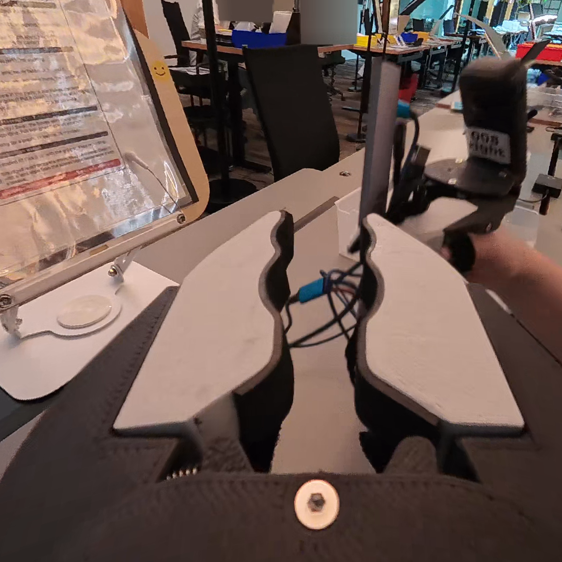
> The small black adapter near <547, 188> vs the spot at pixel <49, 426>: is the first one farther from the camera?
Yep.
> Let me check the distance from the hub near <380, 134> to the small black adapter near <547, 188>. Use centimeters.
~99.1 cm
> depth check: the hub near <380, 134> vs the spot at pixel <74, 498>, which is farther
Looks like the hub near <380, 134>.
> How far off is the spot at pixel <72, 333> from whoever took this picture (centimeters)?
The depth is 51.3 cm.
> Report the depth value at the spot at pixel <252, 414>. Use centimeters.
Its depth is about 7.3 cm.
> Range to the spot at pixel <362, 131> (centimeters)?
Looks like 365.3 cm.
